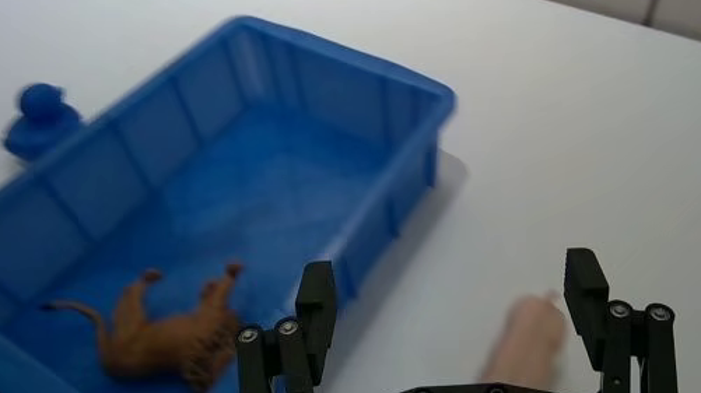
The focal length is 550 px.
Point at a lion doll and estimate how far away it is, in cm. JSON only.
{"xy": [171, 332], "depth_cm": 27.1}
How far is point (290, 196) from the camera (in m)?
0.366
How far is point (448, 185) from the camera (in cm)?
37.9
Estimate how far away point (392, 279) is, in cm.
32.8
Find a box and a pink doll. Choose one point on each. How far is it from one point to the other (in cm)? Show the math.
Box: pixel (346, 59), depth ≈ 36.0 cm
Pink doll: pixel (526, 340), depth ≈ 25.6 cm
Difference in the image plane ≈ 17.6 cm
Depth difference = 36.0 − 25.6 = 10.4 cm
Total distance = √(difference in the image plane² + depth difference²) = √(17.6² + 10.4²) = 20.4 cm
